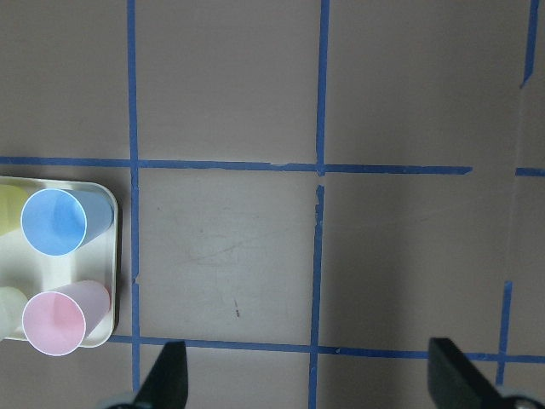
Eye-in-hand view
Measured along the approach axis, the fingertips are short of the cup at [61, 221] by 33.6 cm.
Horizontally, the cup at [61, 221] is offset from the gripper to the left.
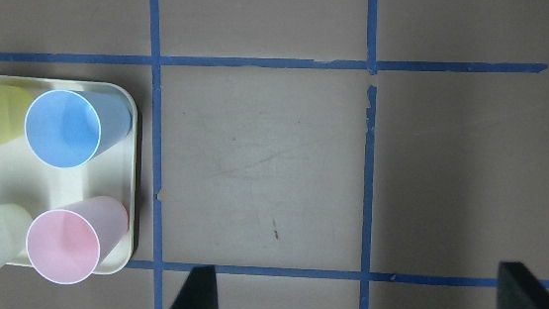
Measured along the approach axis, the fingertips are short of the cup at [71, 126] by 33.6 cm.
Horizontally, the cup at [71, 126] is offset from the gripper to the left.
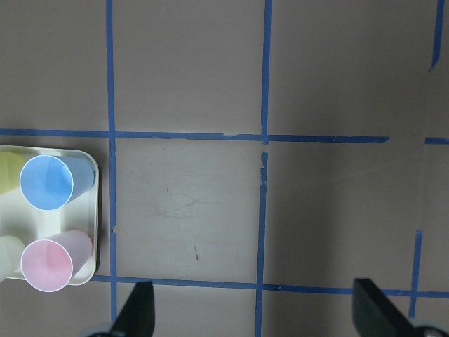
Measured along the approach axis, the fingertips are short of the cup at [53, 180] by 34.0 cm.
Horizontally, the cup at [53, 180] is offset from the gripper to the left.
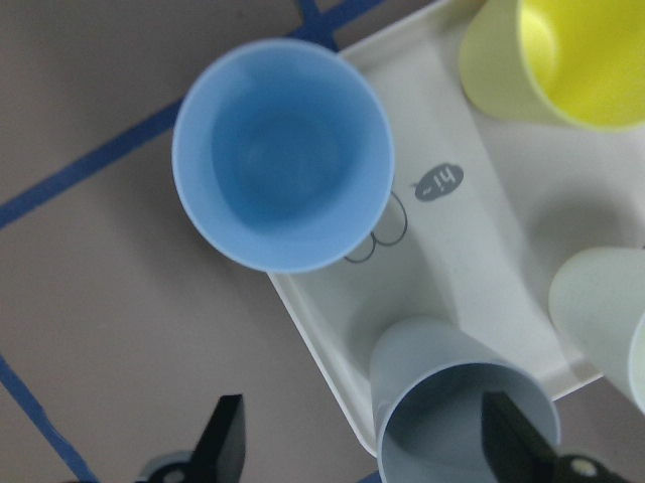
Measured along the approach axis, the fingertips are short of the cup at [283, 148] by 8.6 cm.
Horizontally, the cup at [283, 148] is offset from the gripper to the left.
